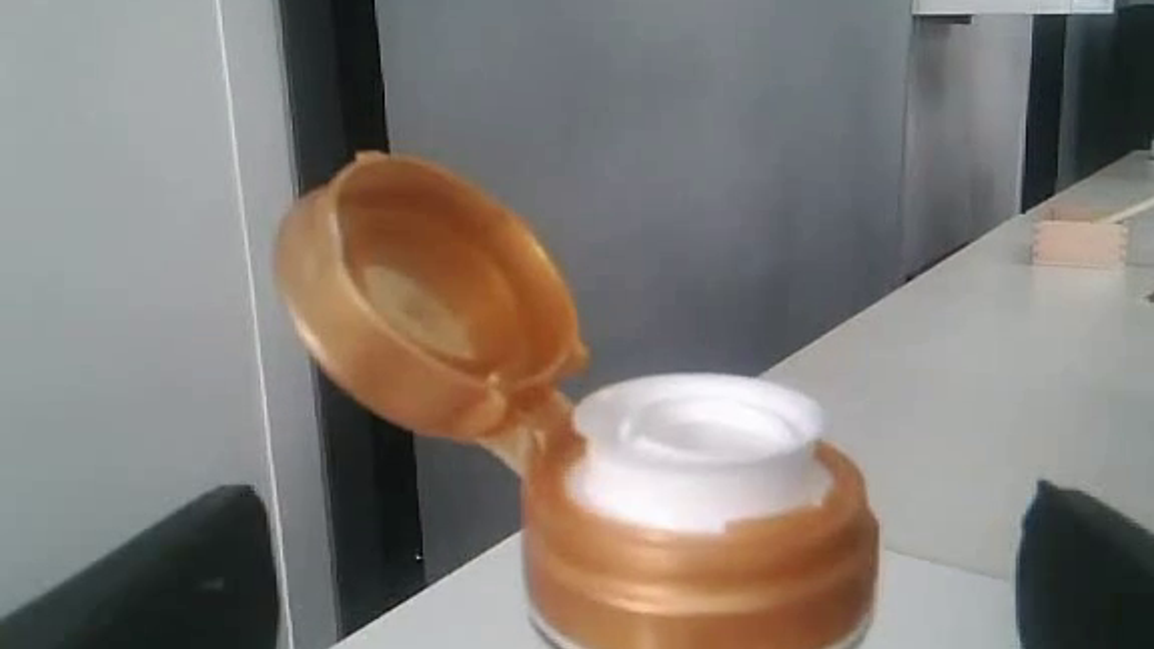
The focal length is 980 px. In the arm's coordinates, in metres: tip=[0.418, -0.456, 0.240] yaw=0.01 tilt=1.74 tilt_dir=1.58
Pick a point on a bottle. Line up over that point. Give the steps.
Bottle: at (702, 535)
Going straight down, the gripper lands at: (651, 555)
Offset right in the picture: about 0.005 m
Offset up in the picture: about -0.020 m, after correcting for the viewing angle (in raw pixels, the point is above the landing spot)
Picture right, in the arm's axes = (cos(yaw), sin(yaw)) = (cos(0.01), sin(0.01)) = (1.000, 0.010)
Picture up, in the arm's axes = (-sin(yaw), cos(yaw)) = (-0.010, 1.000)
Move = offset right * picture right + offset up * picture up = 0.005 * (1.000, 0.010) + (-0.020) * (-0.010, 1.000) = (0.005, -0.020) m
Target = tip + move = (0.418, -0.456) + (0.005, -0.020) = (0.423, -0.476) m
Length of the move = sqrt(0.005^2 + (-0.020)^2) = 0.021 m
Already lined up (within 0.02 m)? 0.021 >= 0.02, so no
